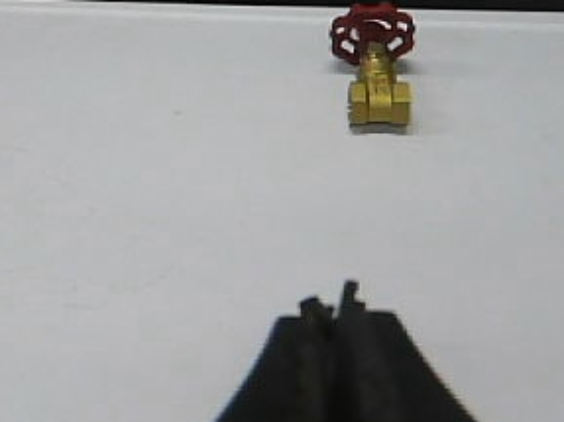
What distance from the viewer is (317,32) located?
61.6 cm

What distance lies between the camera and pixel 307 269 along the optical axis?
468 mm

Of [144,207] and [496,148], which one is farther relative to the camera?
[496,148]

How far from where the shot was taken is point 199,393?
16.31 inches

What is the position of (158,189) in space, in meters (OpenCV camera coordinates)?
(-0.065, -0.011, 0.507)

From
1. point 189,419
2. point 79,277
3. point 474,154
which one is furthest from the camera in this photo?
point 474,154

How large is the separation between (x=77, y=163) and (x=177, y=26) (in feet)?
0.467

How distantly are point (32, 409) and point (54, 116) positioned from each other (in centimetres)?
19.6

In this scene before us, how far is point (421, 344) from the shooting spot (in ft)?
1.432

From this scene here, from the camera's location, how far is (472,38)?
615mm

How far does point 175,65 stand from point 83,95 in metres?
0.059

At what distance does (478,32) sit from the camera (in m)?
0.619

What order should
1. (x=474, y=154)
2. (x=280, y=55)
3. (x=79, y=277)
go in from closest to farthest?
(x=79, y=277) → (x=474, y=154) → (x=280, y=55)

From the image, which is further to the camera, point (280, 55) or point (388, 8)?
point (280, 55)

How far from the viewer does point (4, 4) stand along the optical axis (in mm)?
631

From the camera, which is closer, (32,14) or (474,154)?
(474,154)

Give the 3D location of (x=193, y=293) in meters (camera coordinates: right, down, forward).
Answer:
(-0.041, 0.038, 0.455)

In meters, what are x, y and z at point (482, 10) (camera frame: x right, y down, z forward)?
(0.135, -0.135, 0.640)

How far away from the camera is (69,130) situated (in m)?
0.540

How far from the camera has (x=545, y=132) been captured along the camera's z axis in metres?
0.545

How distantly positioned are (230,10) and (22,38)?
0.133 metres

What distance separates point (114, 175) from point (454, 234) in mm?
181

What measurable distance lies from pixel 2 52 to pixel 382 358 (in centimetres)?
52.9
